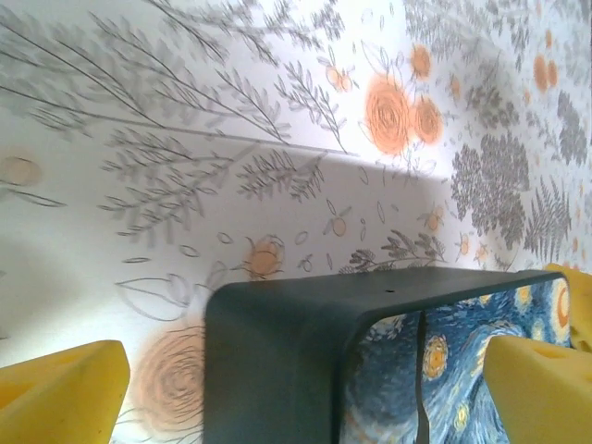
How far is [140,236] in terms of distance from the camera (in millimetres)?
124

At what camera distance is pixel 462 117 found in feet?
0.890

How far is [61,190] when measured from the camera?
110mm

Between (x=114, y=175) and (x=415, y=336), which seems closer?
(x=415, y=336)

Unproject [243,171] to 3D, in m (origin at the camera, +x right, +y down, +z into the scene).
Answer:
(-0.023, -0.021, 0.151)

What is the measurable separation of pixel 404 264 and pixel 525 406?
14.5 cm

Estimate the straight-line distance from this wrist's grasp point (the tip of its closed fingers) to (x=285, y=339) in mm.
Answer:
7

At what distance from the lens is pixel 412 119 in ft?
0.750

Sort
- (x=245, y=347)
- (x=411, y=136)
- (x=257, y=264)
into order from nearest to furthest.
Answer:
(x=245, y=347) → (x=257, y=264) → (x=411, y=136)

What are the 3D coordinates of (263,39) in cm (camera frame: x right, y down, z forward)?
(-1.6, -8.1, 15.8)

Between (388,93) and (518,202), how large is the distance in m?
0.205

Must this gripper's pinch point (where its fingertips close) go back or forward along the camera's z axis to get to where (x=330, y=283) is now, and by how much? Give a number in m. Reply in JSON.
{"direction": "forward", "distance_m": 0.050}

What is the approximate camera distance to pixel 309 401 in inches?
3.39

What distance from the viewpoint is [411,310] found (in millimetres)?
96

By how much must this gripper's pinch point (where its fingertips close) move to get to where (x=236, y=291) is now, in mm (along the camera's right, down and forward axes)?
(-25, -9, 39)

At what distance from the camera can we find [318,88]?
0.585ft

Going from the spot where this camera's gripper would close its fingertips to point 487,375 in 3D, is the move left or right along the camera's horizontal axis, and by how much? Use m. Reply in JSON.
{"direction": "right", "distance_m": 0.048}

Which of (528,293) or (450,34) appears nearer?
(528,293)

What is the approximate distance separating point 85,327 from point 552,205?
1.505 feet

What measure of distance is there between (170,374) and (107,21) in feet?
0.406

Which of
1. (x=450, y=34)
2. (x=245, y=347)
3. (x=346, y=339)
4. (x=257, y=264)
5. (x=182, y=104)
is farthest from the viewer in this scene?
(x=450, y=34)

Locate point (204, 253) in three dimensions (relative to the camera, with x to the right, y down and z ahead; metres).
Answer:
(-0.036, 0.012, 0.139)

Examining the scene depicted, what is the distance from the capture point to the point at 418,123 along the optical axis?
0.233 m

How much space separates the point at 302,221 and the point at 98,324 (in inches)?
3.63

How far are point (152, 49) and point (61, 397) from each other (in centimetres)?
11.2

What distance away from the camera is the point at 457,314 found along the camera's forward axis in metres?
0.112
